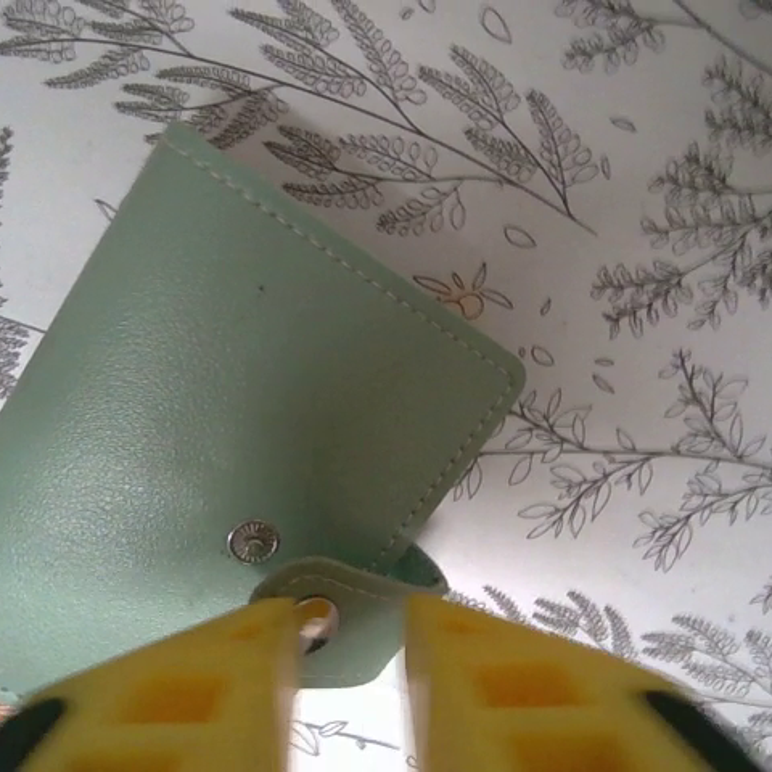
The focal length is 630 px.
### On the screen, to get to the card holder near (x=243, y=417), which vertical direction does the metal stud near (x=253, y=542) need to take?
up

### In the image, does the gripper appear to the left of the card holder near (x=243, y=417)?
no

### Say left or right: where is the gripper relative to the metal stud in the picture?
right

